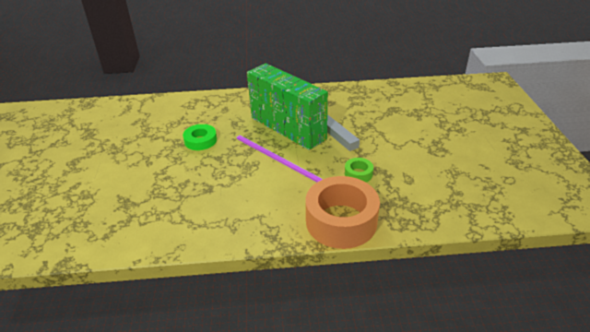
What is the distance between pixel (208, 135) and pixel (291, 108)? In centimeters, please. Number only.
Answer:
17.4
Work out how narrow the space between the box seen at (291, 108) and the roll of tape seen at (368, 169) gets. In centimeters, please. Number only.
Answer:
8.8
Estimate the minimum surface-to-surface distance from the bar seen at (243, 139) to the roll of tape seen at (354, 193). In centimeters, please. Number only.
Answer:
1.9
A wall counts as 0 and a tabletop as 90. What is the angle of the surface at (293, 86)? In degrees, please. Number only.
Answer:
90
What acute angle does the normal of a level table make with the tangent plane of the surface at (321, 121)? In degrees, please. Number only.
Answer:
0
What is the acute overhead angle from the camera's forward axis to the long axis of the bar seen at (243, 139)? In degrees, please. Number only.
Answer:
47
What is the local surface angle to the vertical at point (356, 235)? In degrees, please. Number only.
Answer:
0
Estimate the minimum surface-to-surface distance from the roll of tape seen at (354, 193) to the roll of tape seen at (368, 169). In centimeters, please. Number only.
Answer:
4.2
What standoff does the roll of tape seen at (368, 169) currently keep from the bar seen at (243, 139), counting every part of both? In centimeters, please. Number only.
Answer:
3.2
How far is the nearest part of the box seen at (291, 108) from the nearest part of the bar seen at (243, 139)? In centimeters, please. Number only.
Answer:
5.4
